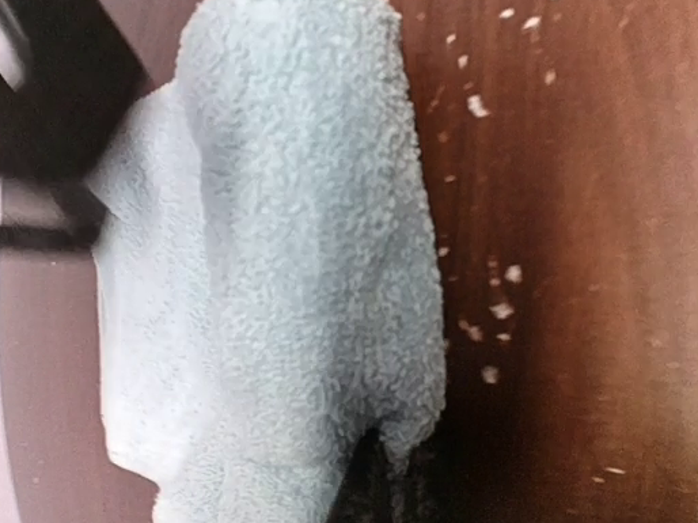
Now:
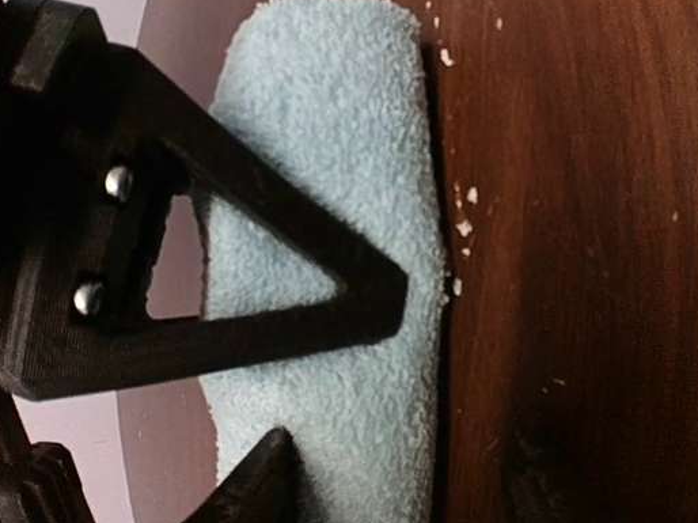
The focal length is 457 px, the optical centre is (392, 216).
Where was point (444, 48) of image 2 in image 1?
[475, 94]
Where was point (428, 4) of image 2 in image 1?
[450, 39]
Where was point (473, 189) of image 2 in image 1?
[513, 266]
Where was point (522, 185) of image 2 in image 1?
[577, 267]
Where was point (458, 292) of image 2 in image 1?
[491, 380]
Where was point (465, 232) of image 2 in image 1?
[502, 315]
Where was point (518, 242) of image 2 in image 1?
[571, 329]
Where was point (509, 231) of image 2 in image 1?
[560, 316]
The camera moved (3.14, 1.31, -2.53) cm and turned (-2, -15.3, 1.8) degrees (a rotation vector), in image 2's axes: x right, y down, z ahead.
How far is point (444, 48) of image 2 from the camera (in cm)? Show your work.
In image 1: (475, 94)
Lens distortion: too large to triangulate
Depth by eye ≈ 12.2 cm
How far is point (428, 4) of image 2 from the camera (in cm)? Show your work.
In image 1: (450, 39)
Lens distortion: too large to triangulate
Depth by eye ≈ 12.8 cm
